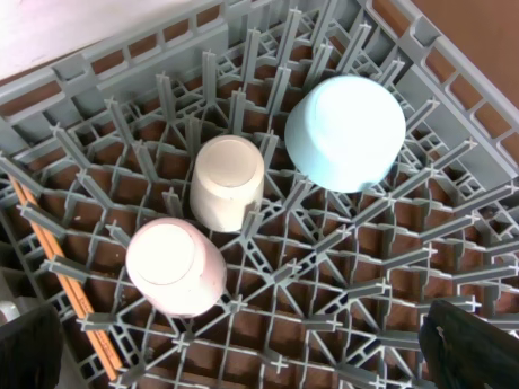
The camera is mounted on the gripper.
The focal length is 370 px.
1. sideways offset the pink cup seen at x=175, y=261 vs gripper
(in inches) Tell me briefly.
Best guess: 1.7 in to the left.
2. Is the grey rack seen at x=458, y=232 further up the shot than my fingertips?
Yes.
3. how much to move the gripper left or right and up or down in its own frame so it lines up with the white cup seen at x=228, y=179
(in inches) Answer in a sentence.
To center the white cup seen at x=228, y=179 on the tool axis, the gripper moves 0.3 in to the left and 1.5 in down.
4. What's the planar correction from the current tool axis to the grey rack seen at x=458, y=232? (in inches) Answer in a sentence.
Shift 9.3 in to the right and 4.8 in down.
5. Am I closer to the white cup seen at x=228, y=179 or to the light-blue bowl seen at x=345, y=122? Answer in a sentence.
It would be the white cup.
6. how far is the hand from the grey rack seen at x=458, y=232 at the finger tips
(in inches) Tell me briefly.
Roughly 15.0 in.
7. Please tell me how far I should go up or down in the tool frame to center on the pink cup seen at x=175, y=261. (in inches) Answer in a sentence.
In the gripper frame, the vertical correction needed to align with the pink cup seen at x=175, y=261 is 2.8 in down.
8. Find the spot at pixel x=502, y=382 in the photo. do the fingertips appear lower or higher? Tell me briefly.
The fingertips are higher in the photo.
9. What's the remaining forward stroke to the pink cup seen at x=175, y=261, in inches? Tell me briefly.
Still 5.5 in.
